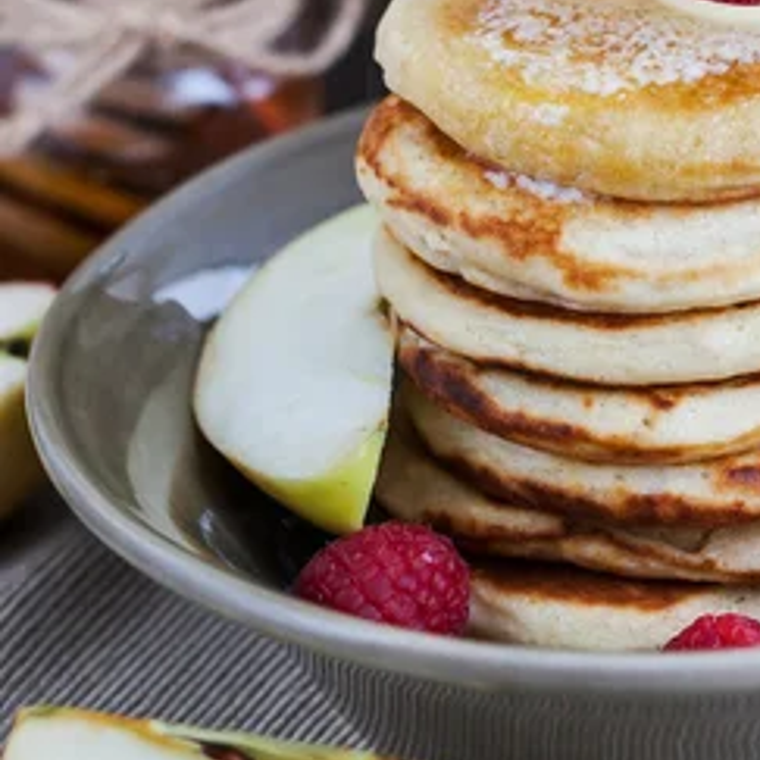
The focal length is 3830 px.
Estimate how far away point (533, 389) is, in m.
0.489
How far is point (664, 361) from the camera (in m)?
0.483
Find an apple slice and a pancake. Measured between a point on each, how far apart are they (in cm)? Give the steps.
Apple slice: at (304, 373), depth ≈ 51.6 cm
Pancake: at (627, 233), depth ≈ 47.9 cm
Gap across the image ≈ 4.8 cm
Depth gap = 51.6 - 47.9 = 3.7 cm
Distance = √(gap across the image² + depth gap²) = √(4.8² + 3.7²) = 6.1 cm
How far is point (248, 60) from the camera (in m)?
0.612
